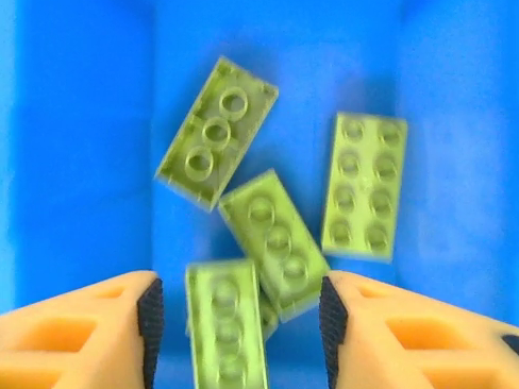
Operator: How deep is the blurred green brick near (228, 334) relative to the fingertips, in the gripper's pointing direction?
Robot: 56 millimeters more.
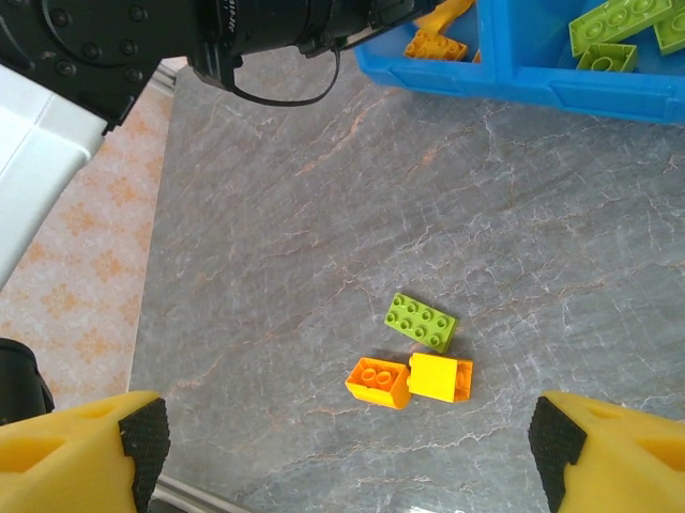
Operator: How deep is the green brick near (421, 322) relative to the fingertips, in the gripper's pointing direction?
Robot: 234 millimeters more.
